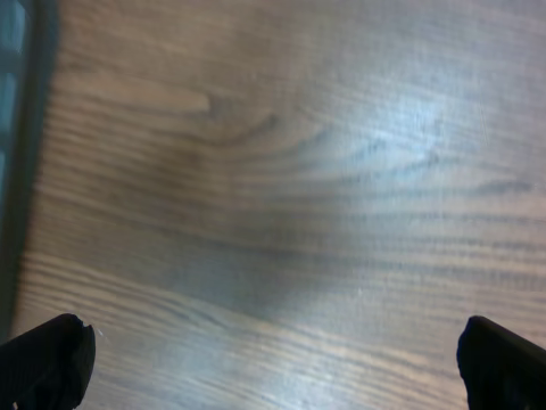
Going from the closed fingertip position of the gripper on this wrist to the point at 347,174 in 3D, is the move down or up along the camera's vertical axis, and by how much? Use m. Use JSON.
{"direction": "up", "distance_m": 0.051}

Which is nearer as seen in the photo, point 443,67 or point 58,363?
point 58,363

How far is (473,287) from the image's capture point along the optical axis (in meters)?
0.223

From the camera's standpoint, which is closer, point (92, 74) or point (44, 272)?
point (92, 74)

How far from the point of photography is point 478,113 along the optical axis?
20.7 centimetres

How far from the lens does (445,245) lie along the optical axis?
0.720ft

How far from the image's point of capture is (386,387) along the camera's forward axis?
237 millimetres

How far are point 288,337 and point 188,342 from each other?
6.6cm

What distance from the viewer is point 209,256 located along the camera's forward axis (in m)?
0.229

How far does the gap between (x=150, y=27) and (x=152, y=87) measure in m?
0.033

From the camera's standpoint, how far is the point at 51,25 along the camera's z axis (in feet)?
0.689

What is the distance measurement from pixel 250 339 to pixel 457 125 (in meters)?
0.178

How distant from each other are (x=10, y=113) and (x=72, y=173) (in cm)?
5.5

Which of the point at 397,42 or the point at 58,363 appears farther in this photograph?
the point at 397,42

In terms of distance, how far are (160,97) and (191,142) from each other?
32mm

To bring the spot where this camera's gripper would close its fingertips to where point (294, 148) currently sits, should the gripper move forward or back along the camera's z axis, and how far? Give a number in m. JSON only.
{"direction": "forward", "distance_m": 0.120}

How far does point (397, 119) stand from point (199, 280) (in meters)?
0.153

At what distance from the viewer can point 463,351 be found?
0.093 m

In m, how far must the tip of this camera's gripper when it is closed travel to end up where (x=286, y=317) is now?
0.143

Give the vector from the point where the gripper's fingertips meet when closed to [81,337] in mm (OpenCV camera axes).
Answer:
(-45, -1, -4)

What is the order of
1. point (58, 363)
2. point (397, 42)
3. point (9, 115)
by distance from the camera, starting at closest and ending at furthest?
point (58, 363)
point (9, 115)
point (397, 42)

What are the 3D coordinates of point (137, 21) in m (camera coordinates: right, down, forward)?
(-0.078, -0.105, 0.208)

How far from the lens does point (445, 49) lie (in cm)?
20.2

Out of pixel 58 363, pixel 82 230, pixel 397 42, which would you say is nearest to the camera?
pixel 58 363

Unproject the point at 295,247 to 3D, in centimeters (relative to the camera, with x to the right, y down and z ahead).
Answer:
(1.3, 2.6, 22.5)

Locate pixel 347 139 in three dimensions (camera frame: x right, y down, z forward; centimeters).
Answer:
(4.3, -3.7, 21.3)

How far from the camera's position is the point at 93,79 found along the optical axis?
8.46 inches
